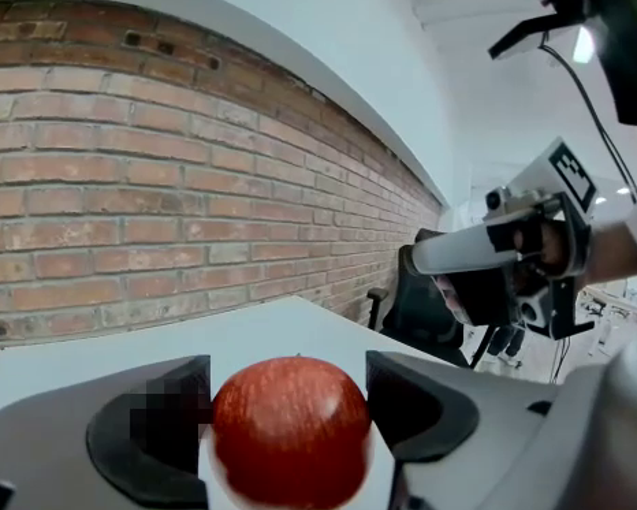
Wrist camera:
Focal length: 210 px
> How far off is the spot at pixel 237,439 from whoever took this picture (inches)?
Approx. 2.5 inches
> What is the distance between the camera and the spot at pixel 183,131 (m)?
Approx. 0.339 meters
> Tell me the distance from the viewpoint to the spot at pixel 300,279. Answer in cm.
Approx. 69.3 centimeters
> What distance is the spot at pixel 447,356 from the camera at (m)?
Approx. 0.984 meters
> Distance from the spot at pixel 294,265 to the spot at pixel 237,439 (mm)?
Approx. 601 millimeters
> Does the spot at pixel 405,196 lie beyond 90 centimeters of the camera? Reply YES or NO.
YES
